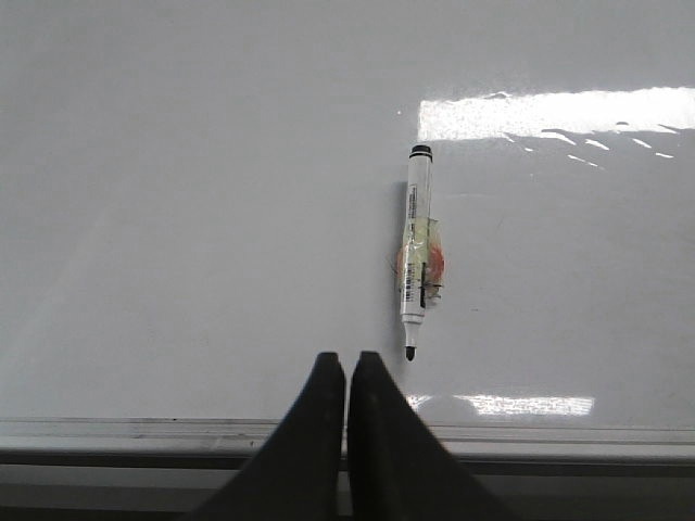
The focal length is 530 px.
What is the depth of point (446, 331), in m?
0.33
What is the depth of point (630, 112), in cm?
38.9
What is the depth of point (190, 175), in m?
0.38
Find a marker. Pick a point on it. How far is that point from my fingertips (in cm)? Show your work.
Where the fingertips would meet: at (346, 391), depth ~ 11.6 cm
Marker: at (416, 233), depth ~ 34.1 cm
Forward = object depth - fingertip depth = 34.1 - 11.6 = 22.5 cm
Right of the fingertips ~ 4.4 cm
Down from the fingertips ~ -3.6 cm
Straight-line distance = sqrt(forward**2 + right**2 + down**2) = sqrt(22.5**2 + 4.4**2 + (-3.6)**2) = 23.2 cm
